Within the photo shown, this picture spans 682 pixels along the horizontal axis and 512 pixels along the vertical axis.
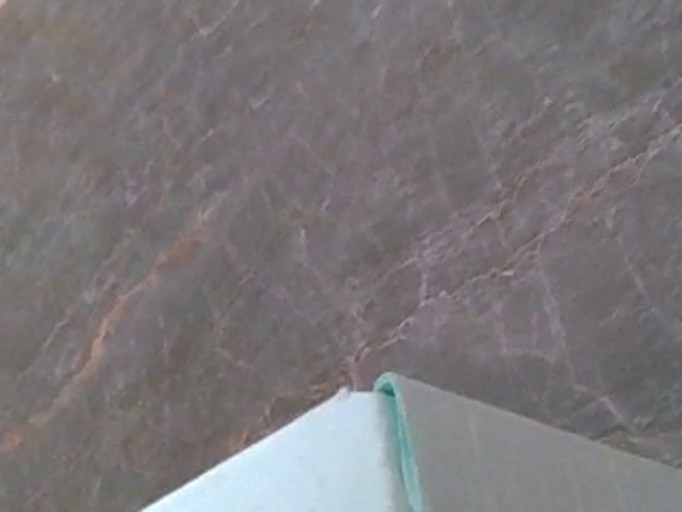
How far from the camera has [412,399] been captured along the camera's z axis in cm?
11.6

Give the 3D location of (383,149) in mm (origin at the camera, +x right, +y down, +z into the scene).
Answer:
(14, -34, 286)

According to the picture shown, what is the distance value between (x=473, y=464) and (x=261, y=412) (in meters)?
0.177

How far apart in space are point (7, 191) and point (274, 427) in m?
0.288

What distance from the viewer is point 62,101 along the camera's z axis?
484 mm

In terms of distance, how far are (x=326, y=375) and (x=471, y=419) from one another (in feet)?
0.490

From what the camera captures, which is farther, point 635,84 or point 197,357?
point 197,357

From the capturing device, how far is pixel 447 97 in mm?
273

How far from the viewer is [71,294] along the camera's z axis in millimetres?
410

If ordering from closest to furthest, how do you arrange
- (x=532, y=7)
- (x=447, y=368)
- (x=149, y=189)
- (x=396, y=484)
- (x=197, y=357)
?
(x=396, y=484), (x=447, y=368), (x=532, y=7), (x=197, y=357), (x=149, y=189)

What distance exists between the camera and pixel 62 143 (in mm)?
465

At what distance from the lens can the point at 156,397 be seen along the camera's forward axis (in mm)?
334

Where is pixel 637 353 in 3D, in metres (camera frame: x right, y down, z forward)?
(0.071, 0.023, 0.199)

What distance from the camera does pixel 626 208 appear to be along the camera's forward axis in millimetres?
214

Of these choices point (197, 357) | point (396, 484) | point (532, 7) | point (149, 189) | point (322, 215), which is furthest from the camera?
point (149, 189)

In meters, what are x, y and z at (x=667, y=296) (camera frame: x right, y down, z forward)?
(0.078, 0.010, 0.199)

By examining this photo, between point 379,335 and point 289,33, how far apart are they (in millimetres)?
144

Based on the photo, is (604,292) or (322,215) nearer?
(604,292)

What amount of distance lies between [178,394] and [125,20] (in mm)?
222

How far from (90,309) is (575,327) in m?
0.248

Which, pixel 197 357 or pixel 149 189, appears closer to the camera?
pixel 197 357

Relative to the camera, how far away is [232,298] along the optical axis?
1.047 feet

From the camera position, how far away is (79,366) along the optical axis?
0.382 metres
